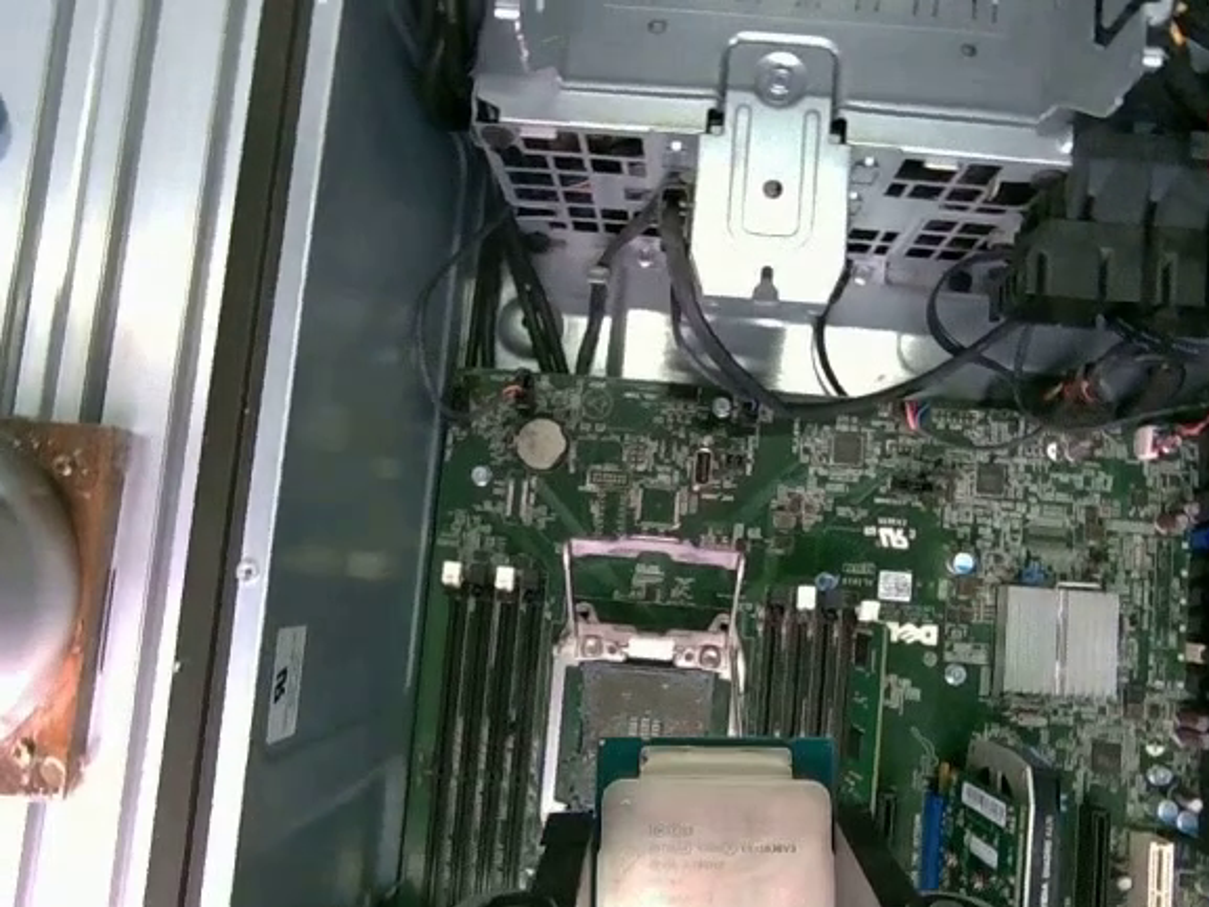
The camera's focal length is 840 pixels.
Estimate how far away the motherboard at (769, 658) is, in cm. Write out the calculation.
Actual size ≈ 30.0 cm
Endpoints: (425, 643), (1182, 678)
Size in the image = √((1182 − 425)² + (678 − 643)²) = 758 px
Distance from the camera = focal length × actual size / size in the image = 840 × 30.0 / 758 = 33.2 cm
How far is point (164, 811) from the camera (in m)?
0.178
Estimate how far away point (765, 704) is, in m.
0.322
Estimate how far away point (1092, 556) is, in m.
0.329
